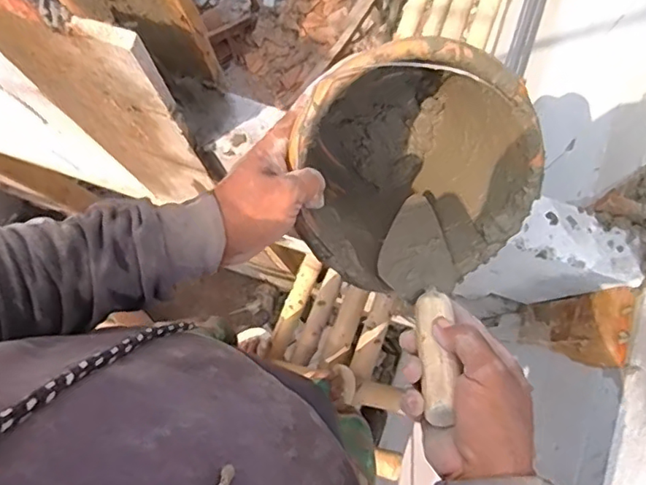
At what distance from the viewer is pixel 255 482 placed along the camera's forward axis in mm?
298

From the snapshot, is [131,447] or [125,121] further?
[125,121]

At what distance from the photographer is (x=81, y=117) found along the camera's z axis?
71.8 cm

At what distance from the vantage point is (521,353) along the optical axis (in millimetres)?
1109

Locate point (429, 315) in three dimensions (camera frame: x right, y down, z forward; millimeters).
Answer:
(89, 61, 464)

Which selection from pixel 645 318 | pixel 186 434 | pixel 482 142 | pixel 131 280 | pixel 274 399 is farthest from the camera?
pixel 645 318

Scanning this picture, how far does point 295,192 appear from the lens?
446 mm

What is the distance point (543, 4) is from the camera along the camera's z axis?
2.370 meters

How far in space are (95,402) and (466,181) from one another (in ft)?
1.522

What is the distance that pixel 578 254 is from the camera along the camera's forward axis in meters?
0.684

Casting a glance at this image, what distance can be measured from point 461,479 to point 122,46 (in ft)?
1.395

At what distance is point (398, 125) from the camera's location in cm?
66.8

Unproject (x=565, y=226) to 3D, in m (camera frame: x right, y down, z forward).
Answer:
(0.305, -0.021, 0.691)

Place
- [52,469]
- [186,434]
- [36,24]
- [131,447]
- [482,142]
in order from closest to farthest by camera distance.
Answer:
[52,469] < [131,447] < [186,434] < [36,24] < [482,142]

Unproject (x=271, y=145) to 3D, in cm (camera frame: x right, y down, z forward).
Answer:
(-4.2, -8.1, 47.5)

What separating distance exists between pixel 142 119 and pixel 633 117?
2.529ft

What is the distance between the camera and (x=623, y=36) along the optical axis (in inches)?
43.19

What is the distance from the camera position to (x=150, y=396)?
306 millimetres

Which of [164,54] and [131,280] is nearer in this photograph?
[131,280]

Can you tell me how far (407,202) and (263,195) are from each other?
230mm

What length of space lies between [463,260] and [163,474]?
1.351 ft

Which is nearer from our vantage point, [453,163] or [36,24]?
[36,24]

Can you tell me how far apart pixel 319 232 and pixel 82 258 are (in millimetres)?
207
